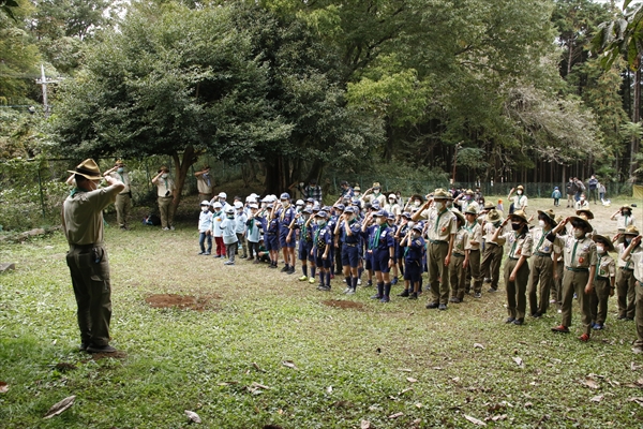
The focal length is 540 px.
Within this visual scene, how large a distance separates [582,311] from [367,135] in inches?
603

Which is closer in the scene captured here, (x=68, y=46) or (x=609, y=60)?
(x=609, y=60)

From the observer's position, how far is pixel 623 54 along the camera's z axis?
19.2 feet

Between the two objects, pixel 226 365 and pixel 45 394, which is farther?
pixel 226 365

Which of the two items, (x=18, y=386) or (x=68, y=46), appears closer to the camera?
(x=18, y=386)

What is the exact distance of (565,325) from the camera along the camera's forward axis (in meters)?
8.95

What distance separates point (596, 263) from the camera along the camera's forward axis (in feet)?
28.2

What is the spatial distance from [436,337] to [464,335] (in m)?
0.54

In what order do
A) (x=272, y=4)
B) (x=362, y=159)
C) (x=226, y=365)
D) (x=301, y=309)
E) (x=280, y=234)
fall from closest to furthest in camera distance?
1. (x=226, y=365)
2. (x=301, y=309)
3. (x=280, y=234)
4. (x=272, y=4)
5. (x=362, y=159)

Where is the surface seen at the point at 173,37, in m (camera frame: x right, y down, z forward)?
(-5.42, -6.48, 19.58)

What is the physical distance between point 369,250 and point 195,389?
6.40m

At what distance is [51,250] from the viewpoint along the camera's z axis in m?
14.4

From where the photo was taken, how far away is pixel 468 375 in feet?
22.5

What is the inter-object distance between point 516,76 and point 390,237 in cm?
1917

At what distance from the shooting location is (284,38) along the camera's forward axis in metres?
22.1

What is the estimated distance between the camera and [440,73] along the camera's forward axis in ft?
81.4

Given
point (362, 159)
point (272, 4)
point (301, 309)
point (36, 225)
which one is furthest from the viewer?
point (362, 159)

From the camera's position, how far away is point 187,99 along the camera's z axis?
60.6ft

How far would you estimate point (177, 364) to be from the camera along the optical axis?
638cm

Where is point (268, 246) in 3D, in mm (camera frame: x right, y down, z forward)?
(-1396, 832, 14102)

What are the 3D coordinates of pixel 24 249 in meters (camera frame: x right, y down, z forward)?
(-7.90, 0.92, 14.23)

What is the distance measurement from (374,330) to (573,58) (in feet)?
163

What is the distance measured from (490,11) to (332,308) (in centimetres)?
1859
